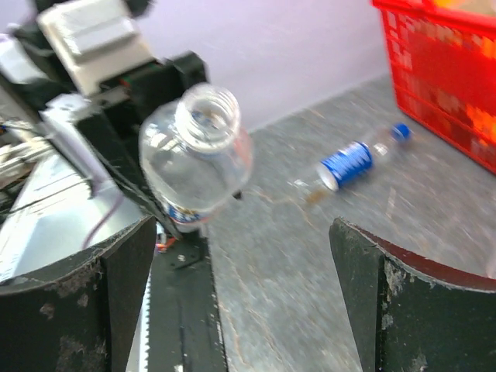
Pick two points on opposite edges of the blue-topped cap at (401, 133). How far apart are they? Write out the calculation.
Real size ~ 3.6 cm
Opposite edges: (395, 124), (406, 141)
Apparent size = sqrt((406 - 395)**2 + (141 - 124)**2) = 20 px
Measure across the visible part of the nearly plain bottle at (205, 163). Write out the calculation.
Real size ~ 6.6 cm
Opposite edges: (168, 104), (227, 198)
Apparent size = sqrt((227 - 168)**2 + (198 - 104)**2) = 111 px
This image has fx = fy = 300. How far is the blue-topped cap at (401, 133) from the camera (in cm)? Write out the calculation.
Depth = focal length * real size / apparent size = 300 * 3.6 / 20 = 54.0 cm
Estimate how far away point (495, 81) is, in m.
0.367
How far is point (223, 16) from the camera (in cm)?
67.0
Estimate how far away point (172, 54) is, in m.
0.695
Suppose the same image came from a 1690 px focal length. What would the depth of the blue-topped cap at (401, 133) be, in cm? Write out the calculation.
Depth = focal length * real size / apparent size = 1690 * 3.6 / 20 = 304.2 cm
